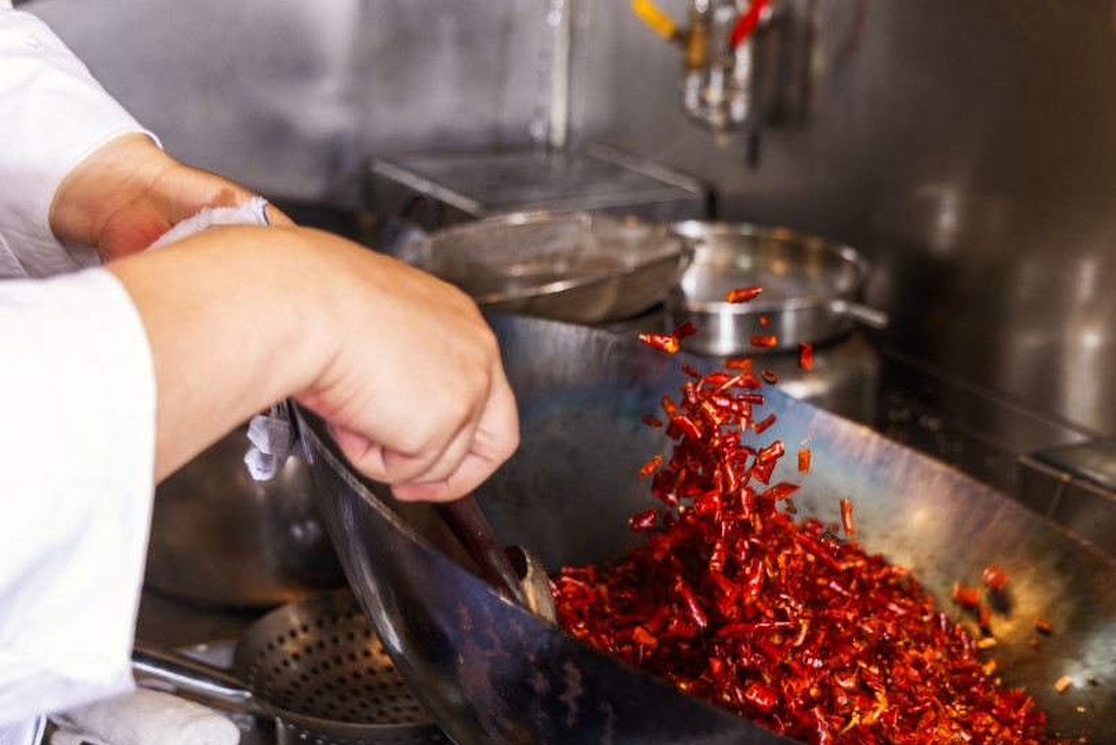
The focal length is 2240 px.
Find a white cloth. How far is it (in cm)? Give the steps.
Position in the image: (278, 419)
Opposite edges: (216, 208), (272, 478)
Span in pixels = sqrt((272 - 216)^2 + (478 - 208)^2) = 276 px
Physical span ≈ 13.2 cm
Depth = focal length * physical span / span in pixels = 2240 * 13.2 / 276 = 107.1 cm
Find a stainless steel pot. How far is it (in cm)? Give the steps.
Position in the image: (782, 278)
Opposite edges: (673, 292), (887, 317)
Span in pixels = sqrt((887 - 673)^2 + (317 - 292)^2) = 215 px
Physical span ≈ 18.1 cm
Depth = focal length * physical span / span in pixels = 2240 * 18.1 / 215 = 188.6 cm
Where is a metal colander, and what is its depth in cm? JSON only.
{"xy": [333, 679], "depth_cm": 135.6}
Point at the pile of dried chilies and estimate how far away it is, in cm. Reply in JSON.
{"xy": [821, 628], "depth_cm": 111.8}
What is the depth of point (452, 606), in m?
0.977
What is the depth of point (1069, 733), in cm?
117.6
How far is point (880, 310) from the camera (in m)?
1.984
